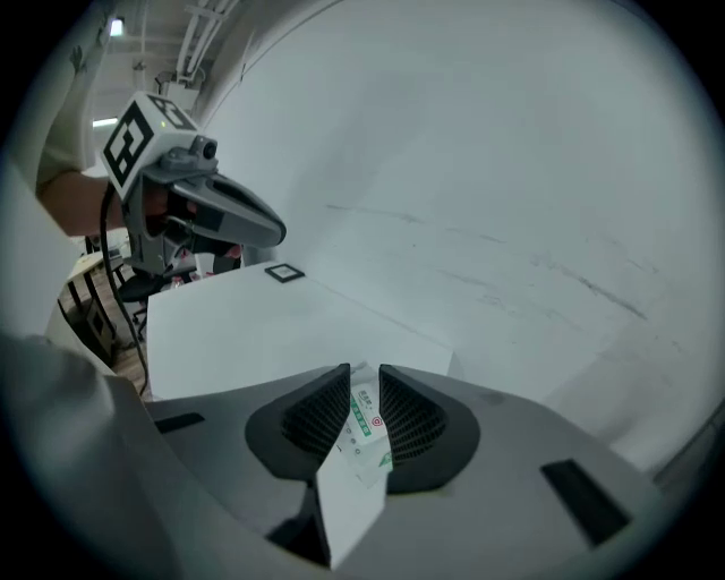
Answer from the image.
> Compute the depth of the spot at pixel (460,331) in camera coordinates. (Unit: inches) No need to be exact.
17 in.
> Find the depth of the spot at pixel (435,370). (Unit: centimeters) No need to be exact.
38 cm.
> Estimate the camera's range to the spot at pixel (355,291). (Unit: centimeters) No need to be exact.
60 cm.
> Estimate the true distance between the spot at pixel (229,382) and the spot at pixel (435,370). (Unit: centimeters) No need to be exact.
48 cm.
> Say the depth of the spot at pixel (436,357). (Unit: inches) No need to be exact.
17 in.
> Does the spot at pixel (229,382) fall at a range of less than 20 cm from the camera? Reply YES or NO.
NO.
